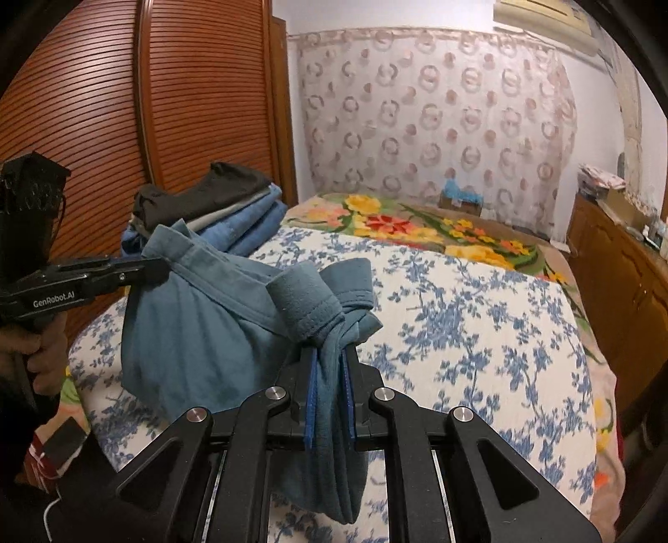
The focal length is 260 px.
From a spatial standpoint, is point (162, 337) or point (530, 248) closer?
point (162, 337)

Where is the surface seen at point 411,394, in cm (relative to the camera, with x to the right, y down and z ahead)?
(7.6, 10.7, 20.6)

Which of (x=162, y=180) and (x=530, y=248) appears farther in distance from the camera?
(x=530, y=248)

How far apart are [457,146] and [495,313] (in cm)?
183.4

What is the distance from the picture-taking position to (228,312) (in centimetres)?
16.7

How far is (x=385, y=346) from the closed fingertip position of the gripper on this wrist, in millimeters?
145

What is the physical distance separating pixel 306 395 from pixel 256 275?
11.6 cm

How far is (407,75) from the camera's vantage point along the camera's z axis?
1430 millimetres

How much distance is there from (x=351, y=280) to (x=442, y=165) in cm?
201.4

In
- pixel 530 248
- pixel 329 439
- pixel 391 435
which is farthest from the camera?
pixel 530 248

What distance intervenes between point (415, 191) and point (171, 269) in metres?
2.07

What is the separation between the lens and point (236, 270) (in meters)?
0.18

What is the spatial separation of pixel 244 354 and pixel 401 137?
2.06 metres

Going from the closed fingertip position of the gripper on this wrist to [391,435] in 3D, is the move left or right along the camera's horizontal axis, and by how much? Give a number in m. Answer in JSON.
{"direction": "right", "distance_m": 0.017}

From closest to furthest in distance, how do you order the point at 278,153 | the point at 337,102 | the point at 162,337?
the point at 162,337 → the point at 278,153 → the point at 337,102

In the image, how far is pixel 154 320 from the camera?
0.16 m

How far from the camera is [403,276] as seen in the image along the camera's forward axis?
35.2cm

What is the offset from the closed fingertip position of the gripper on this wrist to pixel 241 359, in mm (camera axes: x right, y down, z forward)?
(-56, 17, 24)

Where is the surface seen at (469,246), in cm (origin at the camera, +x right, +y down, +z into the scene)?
(60.7, -12.7, 97.4)

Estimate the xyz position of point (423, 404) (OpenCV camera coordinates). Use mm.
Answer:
(85, 113, 196)

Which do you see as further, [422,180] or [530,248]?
[422,180]

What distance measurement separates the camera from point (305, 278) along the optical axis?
11.2cm

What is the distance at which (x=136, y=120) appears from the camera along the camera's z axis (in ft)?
1.90

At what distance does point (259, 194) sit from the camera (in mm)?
416

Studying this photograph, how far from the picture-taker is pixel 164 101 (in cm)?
61.9

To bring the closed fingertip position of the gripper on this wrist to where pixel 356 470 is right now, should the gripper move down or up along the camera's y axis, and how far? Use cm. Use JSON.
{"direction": "down", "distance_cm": 5.1}

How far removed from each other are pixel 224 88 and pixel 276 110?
0.36 meters
